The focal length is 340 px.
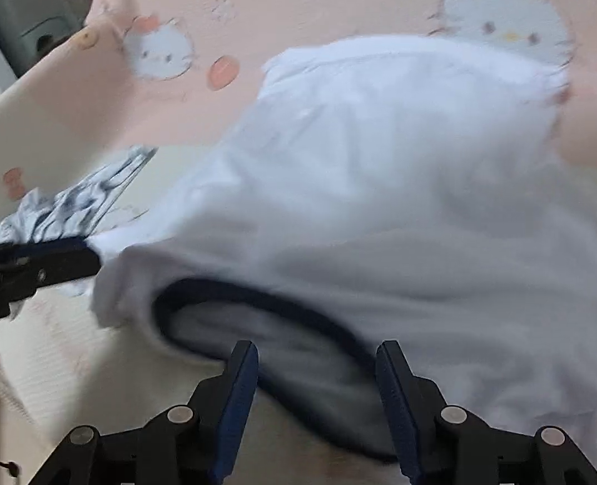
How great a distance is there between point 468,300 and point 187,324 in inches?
6.60

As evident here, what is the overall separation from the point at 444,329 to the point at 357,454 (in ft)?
0.243

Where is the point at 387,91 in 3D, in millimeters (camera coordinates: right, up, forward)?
(92, 163, 333)

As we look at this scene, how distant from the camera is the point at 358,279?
18.0cm

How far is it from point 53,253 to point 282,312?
129 mm

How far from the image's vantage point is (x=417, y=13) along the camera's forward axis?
13.15 inches

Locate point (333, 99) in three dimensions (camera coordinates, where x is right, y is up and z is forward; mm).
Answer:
(38, 163, 365)

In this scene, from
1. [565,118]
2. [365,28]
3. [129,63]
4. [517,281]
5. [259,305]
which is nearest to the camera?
[517,281]

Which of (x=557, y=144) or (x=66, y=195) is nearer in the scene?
(x=557, y=144)

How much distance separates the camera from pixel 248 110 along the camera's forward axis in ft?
1.373

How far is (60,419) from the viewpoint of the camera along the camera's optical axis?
206 millimetres

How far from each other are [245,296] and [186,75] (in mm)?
533

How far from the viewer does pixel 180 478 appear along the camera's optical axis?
5.6 centimetres

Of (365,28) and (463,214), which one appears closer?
(463,214)

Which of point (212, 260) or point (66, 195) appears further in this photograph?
point (66, 195)

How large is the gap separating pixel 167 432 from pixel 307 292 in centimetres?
12.4

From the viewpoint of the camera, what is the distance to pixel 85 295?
0.289 metres

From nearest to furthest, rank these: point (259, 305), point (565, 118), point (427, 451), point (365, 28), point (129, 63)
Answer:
point (427, 451) < point (259, 305) < point (565, 118) < point (365, 28) < point (129, 63)

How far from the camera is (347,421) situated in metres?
0.147

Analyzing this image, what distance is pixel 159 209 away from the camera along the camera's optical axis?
1.002ft

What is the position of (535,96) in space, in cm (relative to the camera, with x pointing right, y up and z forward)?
(23.2, 15.0, 25.9)

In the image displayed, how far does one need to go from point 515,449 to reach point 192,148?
0.437 meters

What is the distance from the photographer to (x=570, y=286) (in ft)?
0.449
